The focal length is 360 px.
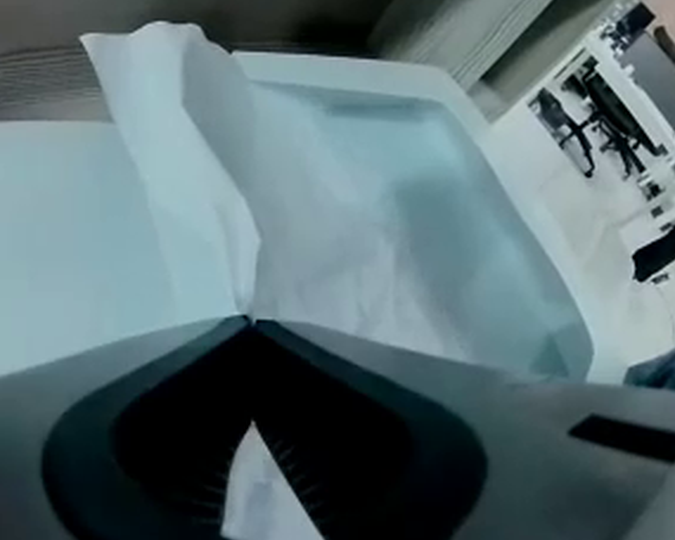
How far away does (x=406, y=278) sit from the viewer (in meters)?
0.25

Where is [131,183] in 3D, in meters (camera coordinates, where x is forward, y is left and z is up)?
(0.174, 0.114, 0.043)

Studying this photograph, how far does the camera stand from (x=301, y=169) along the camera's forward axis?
235mm

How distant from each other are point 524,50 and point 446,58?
252 mm

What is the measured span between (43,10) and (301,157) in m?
0.21

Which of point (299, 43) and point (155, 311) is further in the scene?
point (299, 43)

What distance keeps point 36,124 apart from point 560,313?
384 millimetres

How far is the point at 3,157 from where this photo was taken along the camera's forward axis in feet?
0.43

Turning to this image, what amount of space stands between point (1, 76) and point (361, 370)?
269 millimetres

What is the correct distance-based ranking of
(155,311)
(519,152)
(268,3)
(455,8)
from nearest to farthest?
(155,311) < (268,3) < (455,8) < (519,152)

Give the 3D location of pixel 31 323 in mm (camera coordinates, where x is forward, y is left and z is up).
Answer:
(128, 129, -33)

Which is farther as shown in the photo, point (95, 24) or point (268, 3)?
point (268, 3)

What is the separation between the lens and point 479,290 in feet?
0.93

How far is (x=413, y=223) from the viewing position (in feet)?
0.89

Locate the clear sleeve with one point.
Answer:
(183, 138)

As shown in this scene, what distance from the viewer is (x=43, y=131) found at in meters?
0.15

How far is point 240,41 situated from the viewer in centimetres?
27.3

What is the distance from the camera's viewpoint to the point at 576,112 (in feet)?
8.92
